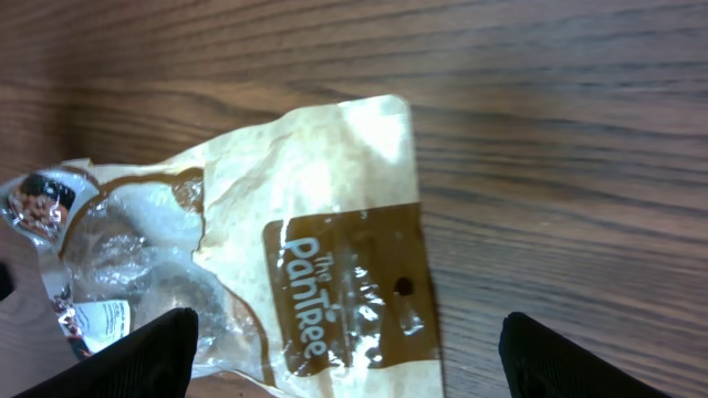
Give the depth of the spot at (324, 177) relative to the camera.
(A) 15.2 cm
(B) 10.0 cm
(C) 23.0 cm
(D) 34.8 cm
(A) 15.2 cm

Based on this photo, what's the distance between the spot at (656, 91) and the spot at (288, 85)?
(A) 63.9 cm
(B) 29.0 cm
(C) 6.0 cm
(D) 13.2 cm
(D) 13.2 cm

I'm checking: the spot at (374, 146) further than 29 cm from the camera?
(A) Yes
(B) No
(B) No

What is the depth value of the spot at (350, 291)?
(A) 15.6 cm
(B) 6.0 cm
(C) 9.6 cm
(A) 15.6 cm

